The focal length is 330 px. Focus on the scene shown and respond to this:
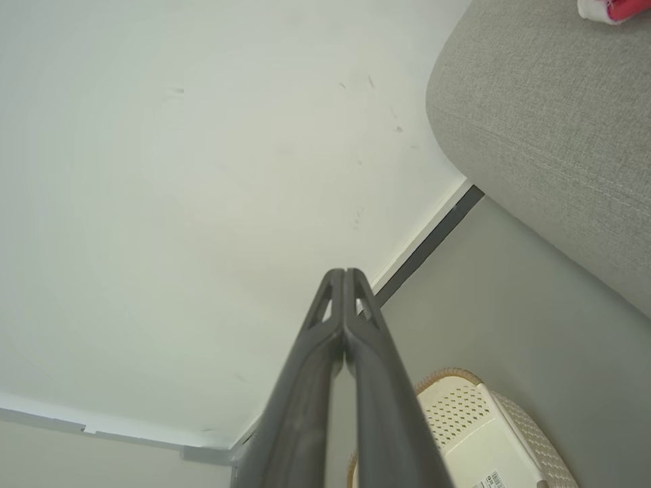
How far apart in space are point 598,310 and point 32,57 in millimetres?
869

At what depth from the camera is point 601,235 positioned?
200 millimetres

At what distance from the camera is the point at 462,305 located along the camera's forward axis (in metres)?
0.624

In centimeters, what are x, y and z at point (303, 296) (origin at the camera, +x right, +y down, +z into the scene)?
(-5.1, 12.4, 78.8)

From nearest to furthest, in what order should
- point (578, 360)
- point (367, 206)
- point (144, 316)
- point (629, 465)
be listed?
point (629, 465) < point (578, 360) < point (367, 206) < point (144, 316)

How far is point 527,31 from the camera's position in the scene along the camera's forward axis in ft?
0.854

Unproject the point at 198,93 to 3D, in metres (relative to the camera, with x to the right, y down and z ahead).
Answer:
(-0.195, -0.233, 0.549)

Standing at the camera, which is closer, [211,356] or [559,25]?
[559,25]

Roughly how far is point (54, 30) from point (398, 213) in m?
0.607

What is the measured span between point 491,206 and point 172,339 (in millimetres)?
787

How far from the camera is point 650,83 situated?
0.160 meters

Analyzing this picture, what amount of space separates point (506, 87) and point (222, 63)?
425 millimetres

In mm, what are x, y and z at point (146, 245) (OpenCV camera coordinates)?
(-348, 3, 680)

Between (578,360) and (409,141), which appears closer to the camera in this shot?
(578,360)

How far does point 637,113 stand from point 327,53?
18.11 inches

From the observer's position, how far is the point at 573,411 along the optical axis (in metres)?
0.389

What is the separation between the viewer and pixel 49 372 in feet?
2.748

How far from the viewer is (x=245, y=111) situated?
568mm

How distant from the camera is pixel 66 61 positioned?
51.0cm

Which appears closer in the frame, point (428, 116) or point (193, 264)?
point (428, 116)

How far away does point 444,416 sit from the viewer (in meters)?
0.473

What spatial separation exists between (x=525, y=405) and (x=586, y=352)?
0.120 m

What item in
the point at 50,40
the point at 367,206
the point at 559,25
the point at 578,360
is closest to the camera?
the point at 559,25
